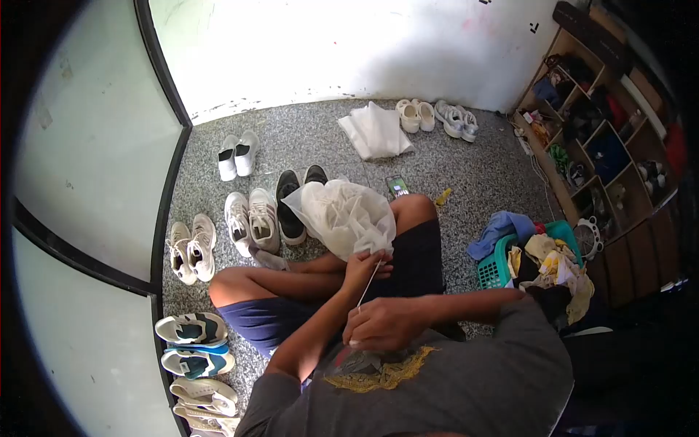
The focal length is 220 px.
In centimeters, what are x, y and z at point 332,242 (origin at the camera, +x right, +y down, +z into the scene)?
(-5.7, 5.6, 59.1)

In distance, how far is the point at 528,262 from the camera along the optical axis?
58.1 cm

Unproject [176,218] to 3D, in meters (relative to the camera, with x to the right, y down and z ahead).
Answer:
(-0.777, -0.010, 0.751)

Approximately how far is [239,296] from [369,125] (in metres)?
0.878

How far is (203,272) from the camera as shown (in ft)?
2.050

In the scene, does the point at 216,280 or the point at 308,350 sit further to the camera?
the point at 216,280

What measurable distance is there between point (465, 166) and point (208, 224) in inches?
47.76

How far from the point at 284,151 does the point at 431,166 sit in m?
0.692

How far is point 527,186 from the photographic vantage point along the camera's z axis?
1050mm

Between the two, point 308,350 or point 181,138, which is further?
point 181,138

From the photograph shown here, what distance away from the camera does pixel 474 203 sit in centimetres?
93.6

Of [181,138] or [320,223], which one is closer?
[320,223]

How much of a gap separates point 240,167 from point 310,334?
28.32 inches

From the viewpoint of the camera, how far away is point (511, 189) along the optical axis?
1017 millimetres

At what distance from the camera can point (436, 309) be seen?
1.021 ft

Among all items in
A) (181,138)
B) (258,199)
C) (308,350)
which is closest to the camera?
(308,350)

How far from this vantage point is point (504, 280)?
563 mm

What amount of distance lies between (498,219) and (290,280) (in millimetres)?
698

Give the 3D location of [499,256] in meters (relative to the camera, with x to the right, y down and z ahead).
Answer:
(0.465, 0.115, 0.596)

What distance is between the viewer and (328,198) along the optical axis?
63.5cm

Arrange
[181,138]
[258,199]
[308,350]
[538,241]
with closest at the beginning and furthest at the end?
[308,350] < [538,241] < [258,199] < [181,138]

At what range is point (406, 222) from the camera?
2.021ft

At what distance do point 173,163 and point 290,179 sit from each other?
0.687 m
